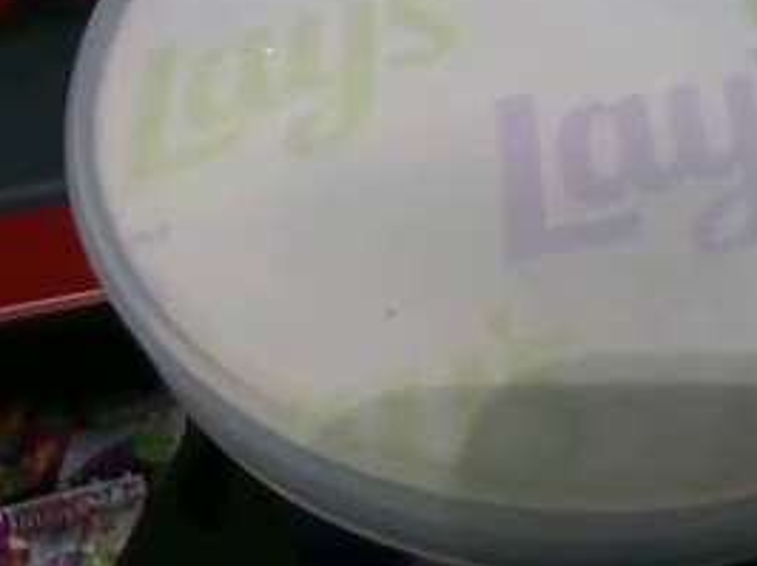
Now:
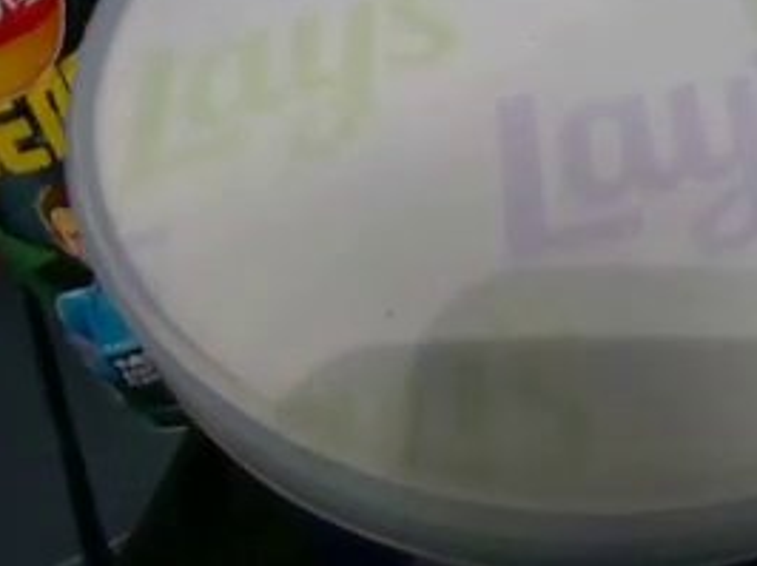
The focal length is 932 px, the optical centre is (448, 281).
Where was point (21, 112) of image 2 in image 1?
out of view
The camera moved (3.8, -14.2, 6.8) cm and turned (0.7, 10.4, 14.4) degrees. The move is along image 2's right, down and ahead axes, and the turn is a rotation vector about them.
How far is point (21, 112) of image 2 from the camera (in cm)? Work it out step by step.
In image 1: out of view, so can't triangulate
Depth by eye ~ 21.8 cm
